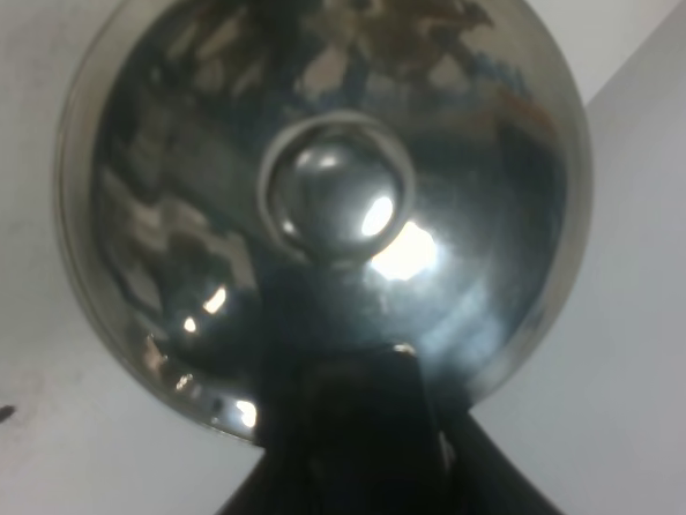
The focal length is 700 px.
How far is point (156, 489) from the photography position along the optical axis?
0.383 meters

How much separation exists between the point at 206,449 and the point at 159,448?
0.122 feet

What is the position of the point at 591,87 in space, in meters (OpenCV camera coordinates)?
(0.140, -0.096, 0.400)

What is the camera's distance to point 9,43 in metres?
0.186

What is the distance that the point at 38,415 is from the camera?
11.20 inches

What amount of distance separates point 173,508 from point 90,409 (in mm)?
135

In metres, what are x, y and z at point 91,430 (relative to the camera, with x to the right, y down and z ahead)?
(-0.111, 0.076, 0.312)

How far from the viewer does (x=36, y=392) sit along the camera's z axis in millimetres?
275

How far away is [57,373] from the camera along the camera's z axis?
10.85 inches

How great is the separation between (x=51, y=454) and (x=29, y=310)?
9.1 centimetres

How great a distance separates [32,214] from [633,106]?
34.6cm

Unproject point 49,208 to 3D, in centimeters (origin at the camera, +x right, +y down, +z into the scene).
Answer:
(-9.3, -1.5, 22.5)

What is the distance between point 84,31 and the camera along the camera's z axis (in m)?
0.196

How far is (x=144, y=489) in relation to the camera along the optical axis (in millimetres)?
374

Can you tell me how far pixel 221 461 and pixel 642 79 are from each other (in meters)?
0.332

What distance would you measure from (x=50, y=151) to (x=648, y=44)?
325mm

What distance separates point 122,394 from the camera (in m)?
0.309

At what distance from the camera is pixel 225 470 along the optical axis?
1.381 feet
